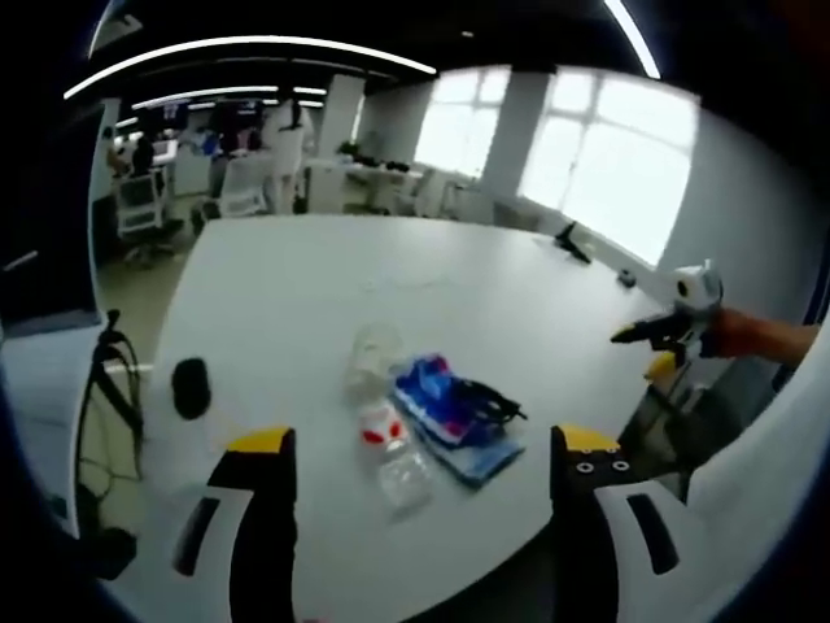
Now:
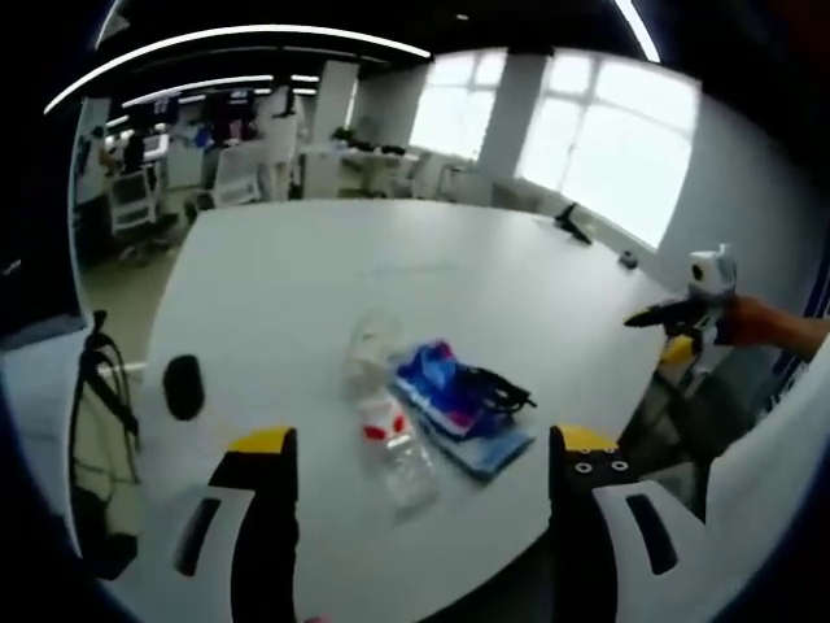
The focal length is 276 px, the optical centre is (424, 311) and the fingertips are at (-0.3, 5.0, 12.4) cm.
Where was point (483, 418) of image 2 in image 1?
[475, 428]
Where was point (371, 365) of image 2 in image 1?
[372, 375]
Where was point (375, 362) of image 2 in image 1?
[376, 373]
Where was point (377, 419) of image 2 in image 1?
[375, 424]
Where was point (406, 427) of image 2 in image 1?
[402, 433]
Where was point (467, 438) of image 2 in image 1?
[460, 446]
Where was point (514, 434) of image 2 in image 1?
[504, 443]
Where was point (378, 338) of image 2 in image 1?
[379, 349]
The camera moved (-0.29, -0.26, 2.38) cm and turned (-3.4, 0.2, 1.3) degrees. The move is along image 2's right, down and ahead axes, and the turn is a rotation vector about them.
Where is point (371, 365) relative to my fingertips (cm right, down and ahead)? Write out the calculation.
In image 1: (372, 375)
Lens distortion: small
Without the rotation = (372, 375) rotated by (3.4, -0.2, -1.3) degrees = (373, 359)
Disparity in y = 359 − 365 = -6 px, too small to triangulate
Estimated depth ≈ 33.9 cm
Right of the camera ≈ -6.6 cm
Down from the camera ≈ 6.8 cm
Offset = (right, down, depth) − fingertips = (-6.6, 6.8, 33.9) − (-0.3, 5.0, 12.4) = (-6.3, 1.8, 21.5) cm
Would closing now pinch that exact spot? no
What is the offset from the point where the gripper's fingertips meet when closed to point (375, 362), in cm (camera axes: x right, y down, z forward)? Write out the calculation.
In image 1: (376, 373)
Lens distortion: small
Without the rotation = (376, 373) rotated by (3.4, -0.2, -1.3) degrees = (377, 357)
Disparity in y = 357 − 362 = -5 px, too small to triangulate
Estimated depth ≈ 34.0 cm
Right of the camera ≈ -6.1 cm
Down from the camera ≈ 6.5 cm
Offset = (right, down, depth) − fingertips = (-6.1, 6.5, 34.0) − (-0.3, 5.0, 12.4) = (-5.8, 1.5, 21.6) cm
Would closing now pinch that exact spot? no
